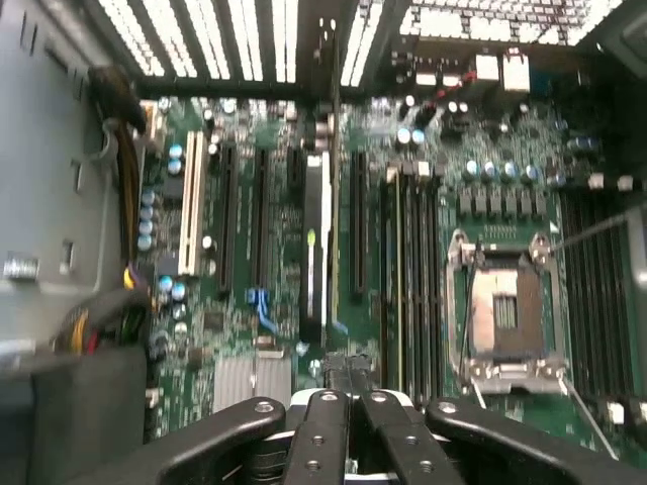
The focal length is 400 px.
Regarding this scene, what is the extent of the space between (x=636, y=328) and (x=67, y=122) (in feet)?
1.14

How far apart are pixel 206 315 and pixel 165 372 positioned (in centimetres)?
4.0

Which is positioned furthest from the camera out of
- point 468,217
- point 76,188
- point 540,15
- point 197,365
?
point 540,15

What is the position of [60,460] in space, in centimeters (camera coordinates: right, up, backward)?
(-8.9, -7.3, -13.4)

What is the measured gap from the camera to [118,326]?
0.18 metres

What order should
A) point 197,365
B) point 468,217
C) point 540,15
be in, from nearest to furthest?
point 197,365 < point 468,217 < point 540,15

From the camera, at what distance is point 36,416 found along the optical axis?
122 millimetres

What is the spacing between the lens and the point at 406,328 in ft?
0.80

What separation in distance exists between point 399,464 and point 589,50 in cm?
28.3

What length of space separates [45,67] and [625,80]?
33.9 centimetres

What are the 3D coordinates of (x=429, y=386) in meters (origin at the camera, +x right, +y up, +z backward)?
(0.065, -0.084, -0.240)

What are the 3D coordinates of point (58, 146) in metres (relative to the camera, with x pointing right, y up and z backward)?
(-0.115, 0.044, -0.172)

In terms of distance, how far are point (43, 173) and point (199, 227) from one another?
0.296ft

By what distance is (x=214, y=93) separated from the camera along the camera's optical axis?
0.856 ft

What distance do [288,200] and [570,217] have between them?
0.622ft

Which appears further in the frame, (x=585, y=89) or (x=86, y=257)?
(x=585, y=89)

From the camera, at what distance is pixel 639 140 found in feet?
0.87

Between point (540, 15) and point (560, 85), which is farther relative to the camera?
point (540, 15)

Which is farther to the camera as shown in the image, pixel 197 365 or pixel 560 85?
pixel 560 85

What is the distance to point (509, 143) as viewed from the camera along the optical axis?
27.2 cm

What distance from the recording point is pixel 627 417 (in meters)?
0.24

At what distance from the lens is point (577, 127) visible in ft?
0.91

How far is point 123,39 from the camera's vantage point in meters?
0.21
